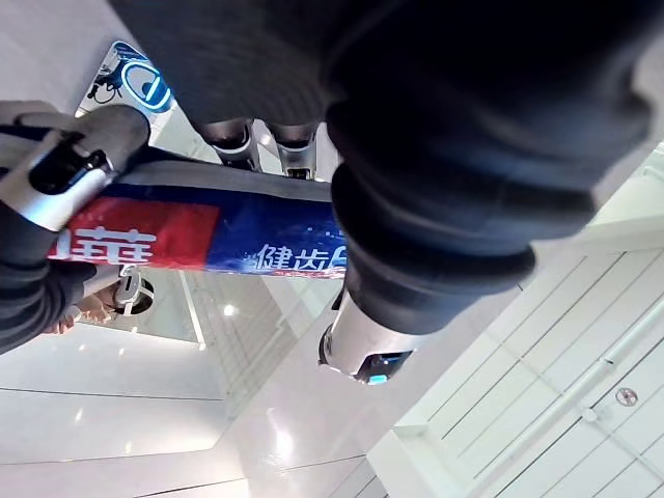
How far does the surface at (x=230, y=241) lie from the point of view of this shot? Roughly 15.0 cm
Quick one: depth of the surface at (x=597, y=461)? Roughly 171.0 cm
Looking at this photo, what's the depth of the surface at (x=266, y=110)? Roughly 9.7 cm
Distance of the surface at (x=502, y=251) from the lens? Roughly 7.1 cm
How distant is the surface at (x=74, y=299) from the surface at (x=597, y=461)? Roughly 242.5 cm
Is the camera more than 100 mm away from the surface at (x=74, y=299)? Yes
